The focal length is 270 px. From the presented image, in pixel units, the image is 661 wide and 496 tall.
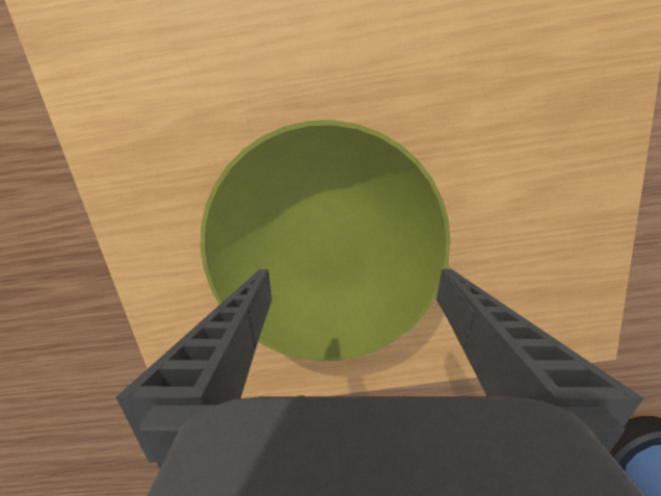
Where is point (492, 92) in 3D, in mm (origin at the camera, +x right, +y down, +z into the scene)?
(121, -117, 204)

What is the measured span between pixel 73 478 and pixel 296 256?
0.367 metres

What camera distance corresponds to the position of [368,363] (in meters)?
0.267

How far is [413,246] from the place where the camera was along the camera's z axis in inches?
8.47

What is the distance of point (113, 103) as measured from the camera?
20.5 centimetres

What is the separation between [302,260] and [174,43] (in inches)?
7.25

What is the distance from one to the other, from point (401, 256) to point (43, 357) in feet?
1.154

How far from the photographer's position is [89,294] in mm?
246

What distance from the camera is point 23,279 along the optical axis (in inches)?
9.53

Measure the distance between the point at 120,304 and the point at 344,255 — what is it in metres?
0.209

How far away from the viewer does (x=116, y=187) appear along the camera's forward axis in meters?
0.221

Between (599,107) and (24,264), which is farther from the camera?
(24,264)

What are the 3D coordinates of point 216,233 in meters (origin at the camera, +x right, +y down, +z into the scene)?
(-0.082, -0.010, 0.197)

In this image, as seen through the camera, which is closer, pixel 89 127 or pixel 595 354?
pixel 89 127

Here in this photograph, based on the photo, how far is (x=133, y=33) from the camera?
0.193 metres

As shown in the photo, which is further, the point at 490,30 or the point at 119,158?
the point at 119,158

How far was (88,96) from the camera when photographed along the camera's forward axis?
0.203 metres
